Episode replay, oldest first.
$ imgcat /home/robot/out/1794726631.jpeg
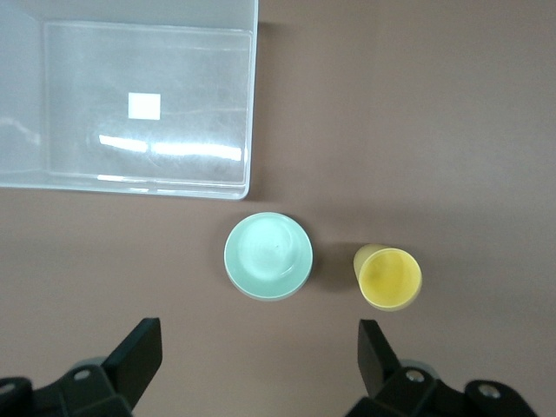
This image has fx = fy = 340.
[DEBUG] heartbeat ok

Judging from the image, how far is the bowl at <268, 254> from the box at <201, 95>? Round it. About 0.25 m.
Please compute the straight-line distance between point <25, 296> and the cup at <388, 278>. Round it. roughly 0.54 m
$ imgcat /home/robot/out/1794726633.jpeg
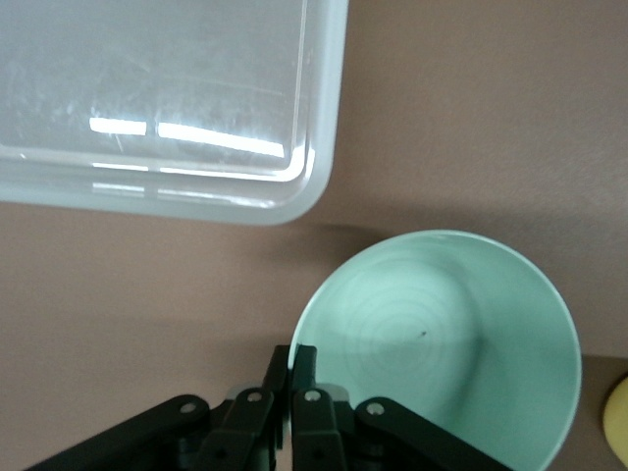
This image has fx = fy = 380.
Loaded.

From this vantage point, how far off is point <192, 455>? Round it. I'd say 0.11 m.
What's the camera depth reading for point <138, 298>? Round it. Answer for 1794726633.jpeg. 0.19 m from the camera.
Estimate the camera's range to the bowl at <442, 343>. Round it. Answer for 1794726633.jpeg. Approximately 0.19 m.
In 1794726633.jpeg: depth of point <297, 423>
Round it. Roughly 0.10 m.
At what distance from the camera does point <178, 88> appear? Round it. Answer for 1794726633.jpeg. About 0.18 m.
